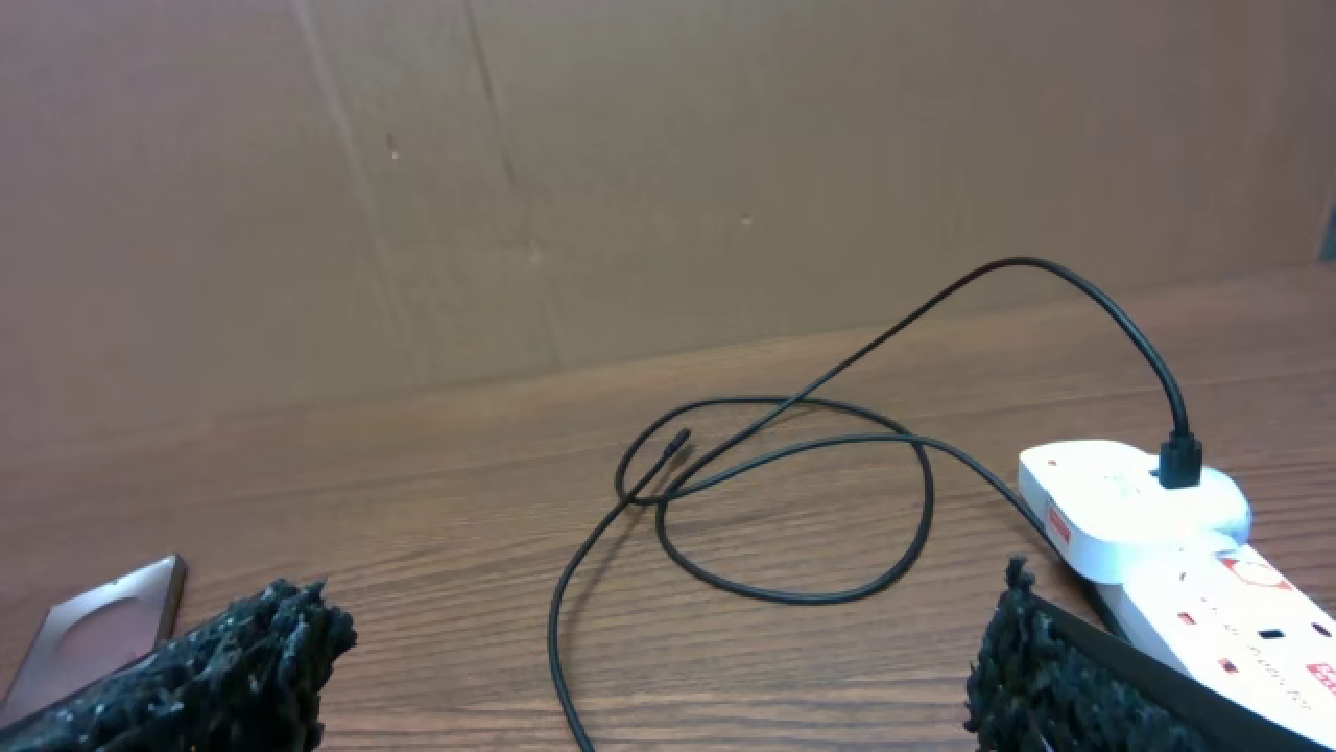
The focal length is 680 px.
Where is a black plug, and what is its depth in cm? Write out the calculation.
Location: (1180, 450)
Endpoints: (1179, 433), (1179, 487)
Size in pixels = 487 - 433 = 54 px
Physical size ≈ 2.3 cm
Distance from the camera = focal length × physical size / size in pixels = 680 × 2.3 / 54 = 29.0 cm
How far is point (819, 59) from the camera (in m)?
0.54
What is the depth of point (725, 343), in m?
0.64
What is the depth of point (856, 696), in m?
0.28
